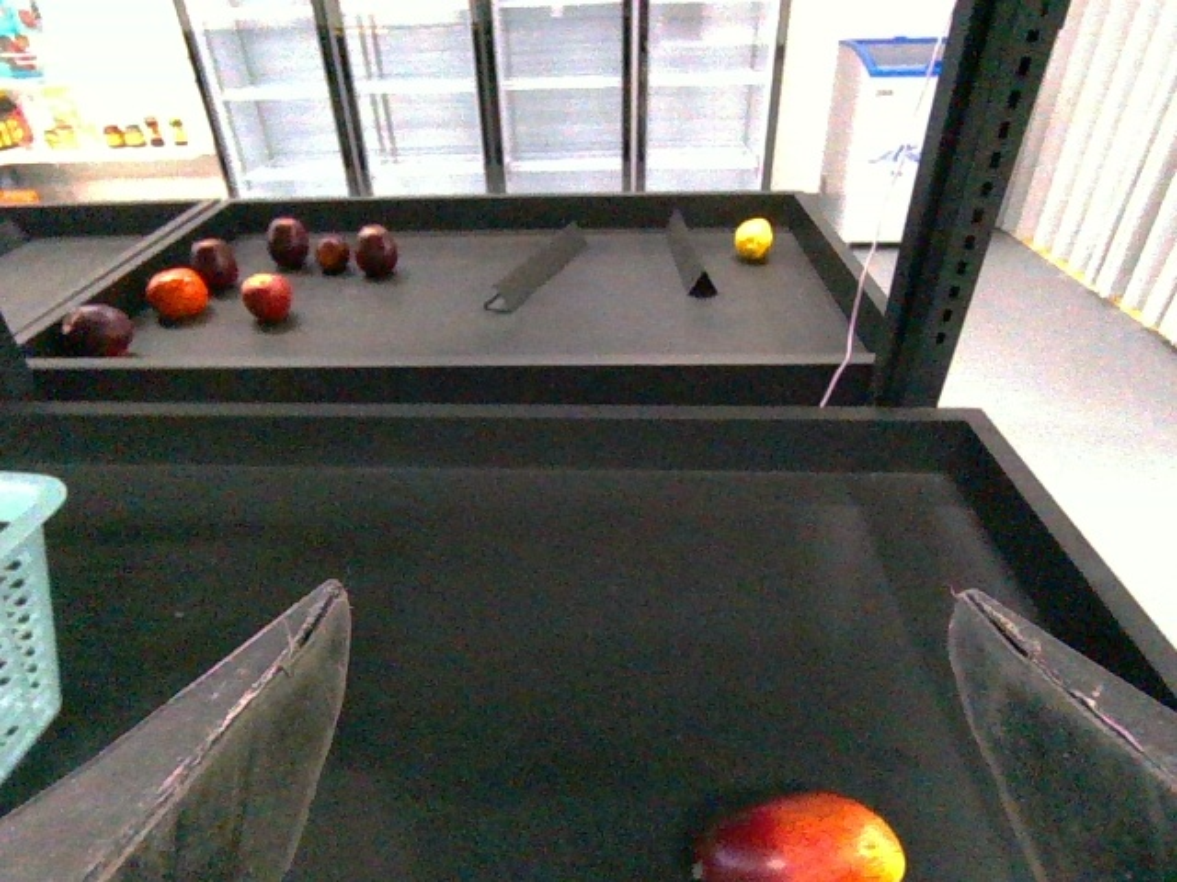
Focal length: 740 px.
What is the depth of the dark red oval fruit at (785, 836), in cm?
40.9
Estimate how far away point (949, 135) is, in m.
0.634
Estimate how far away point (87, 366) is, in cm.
87.5
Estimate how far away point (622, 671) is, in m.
0.562
